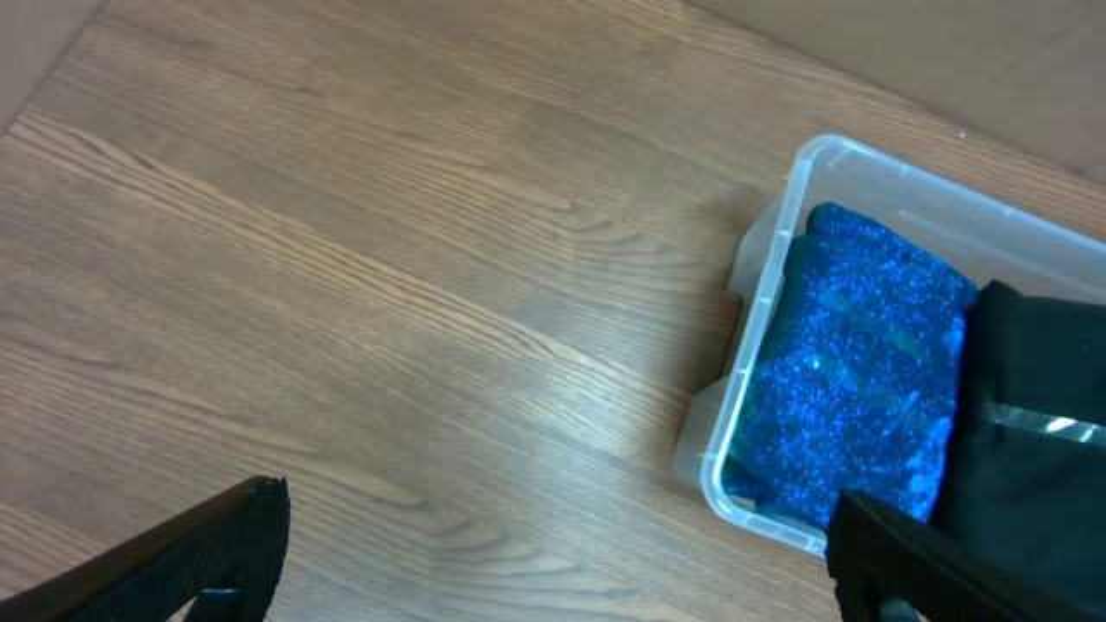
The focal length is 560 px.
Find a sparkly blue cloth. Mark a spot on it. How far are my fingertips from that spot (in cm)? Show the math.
Where the fingertips would meet: at (549, 511), depth ≈ 9.5 cm
Sparkly blue cloth: at (851, 396), depth ≈ 36.5 cm
Forward = object depth - fingertip depth = 36.5 - 9.5 = 27.0 cm
Right of the fingertips ≈ 19.4 cm
Down from the fingertips ≈ 2.1 cm
Total distance = √(forward² + right² + down²) = √(27.0² + 19.4² + 2.1²) = 33.3 cm
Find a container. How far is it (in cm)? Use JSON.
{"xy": [999, 244], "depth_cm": 42.2}
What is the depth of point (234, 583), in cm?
8.3
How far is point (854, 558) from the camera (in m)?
0.086
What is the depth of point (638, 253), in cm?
50.6
